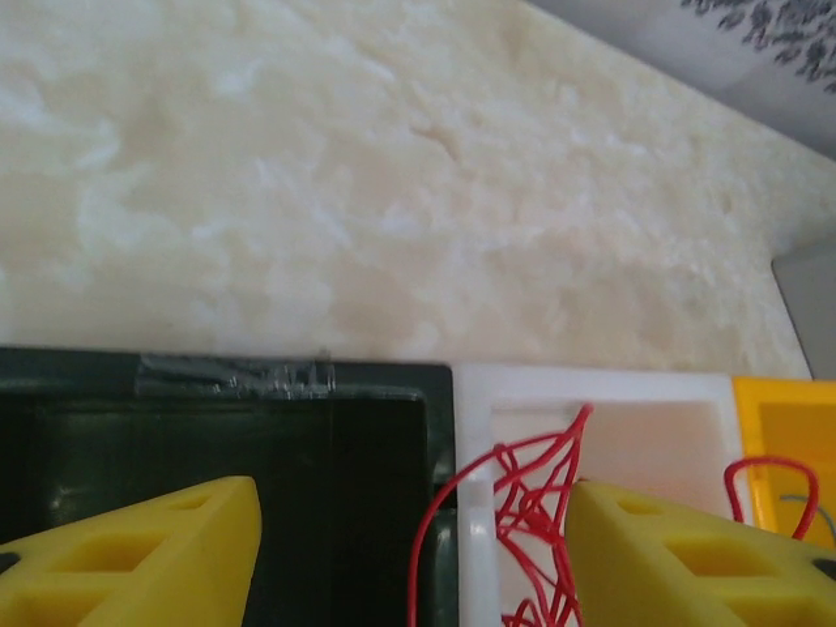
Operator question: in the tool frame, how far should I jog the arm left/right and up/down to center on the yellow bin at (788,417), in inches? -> right by 6.5 inches and down by 2.5 inches
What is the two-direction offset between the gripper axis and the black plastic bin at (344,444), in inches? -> left by 1.0 inches and down by 2.1 inches
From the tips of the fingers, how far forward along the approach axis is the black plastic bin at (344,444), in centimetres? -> approx. 8.1 centimetres
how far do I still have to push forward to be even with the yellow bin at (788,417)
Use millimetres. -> approx. 113 millimetres
